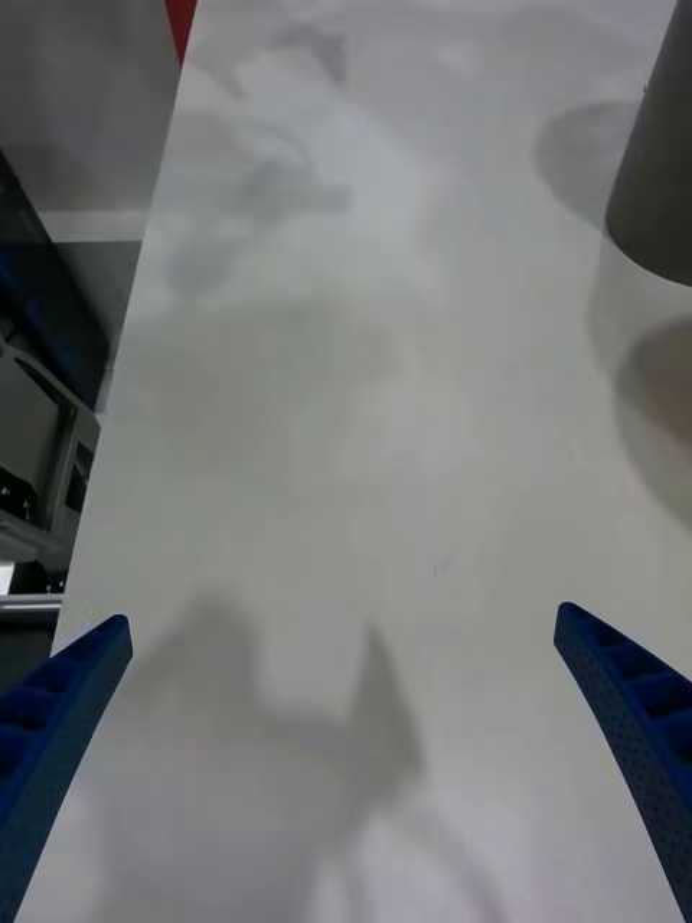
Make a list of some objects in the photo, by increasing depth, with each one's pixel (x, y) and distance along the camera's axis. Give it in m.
gray metal frame: [49, 540]; 0.566 m
red object: [180, 13]; 0.930 m
black panel: [41, 294]; 1.165 m

